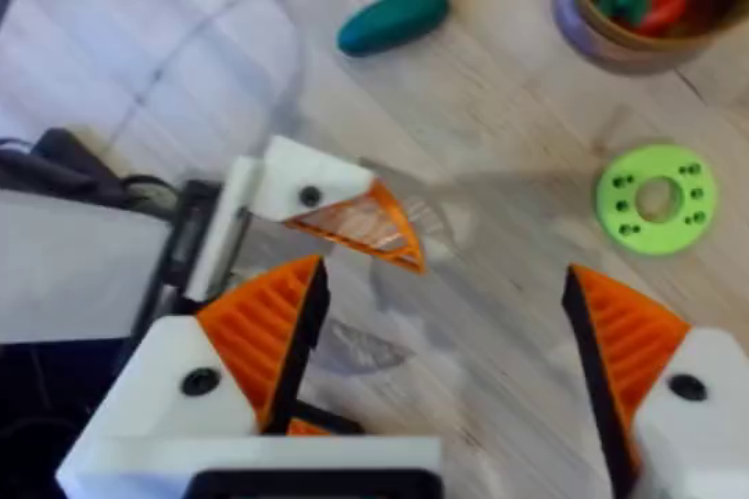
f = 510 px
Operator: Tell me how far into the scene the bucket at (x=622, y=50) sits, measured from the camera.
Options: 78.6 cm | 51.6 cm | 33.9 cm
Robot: 33.9 cm
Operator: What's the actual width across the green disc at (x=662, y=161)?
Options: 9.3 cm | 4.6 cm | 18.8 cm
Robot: 9.3 cm
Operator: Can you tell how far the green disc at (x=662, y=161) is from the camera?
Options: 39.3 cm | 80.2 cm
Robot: 39.3 cm
